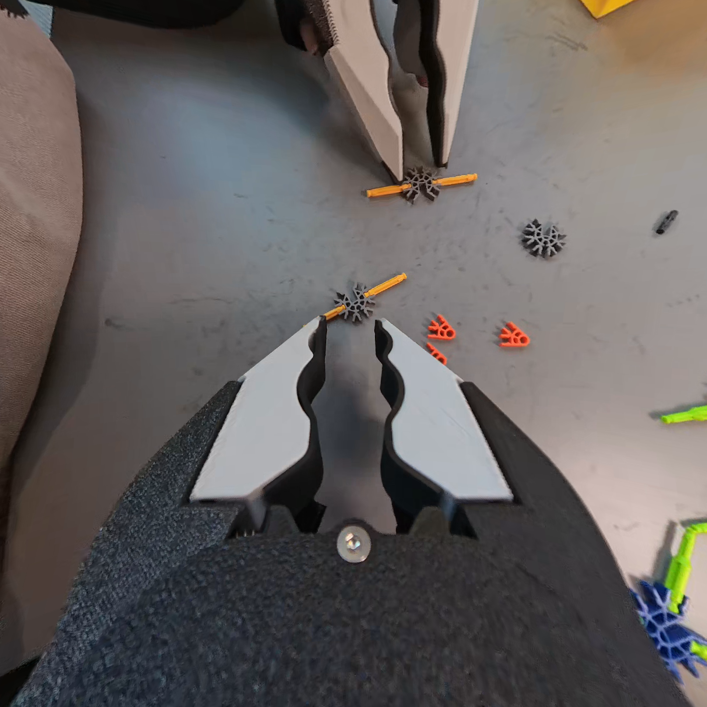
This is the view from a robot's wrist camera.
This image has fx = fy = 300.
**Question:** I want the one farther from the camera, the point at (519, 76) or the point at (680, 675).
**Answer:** the point at (519, 76)

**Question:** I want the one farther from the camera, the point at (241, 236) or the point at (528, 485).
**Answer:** the point at (241, 236)

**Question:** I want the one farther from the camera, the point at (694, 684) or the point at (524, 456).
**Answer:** the point at (694, 684)

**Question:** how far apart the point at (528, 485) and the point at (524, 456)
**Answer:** 0.8 centimetres

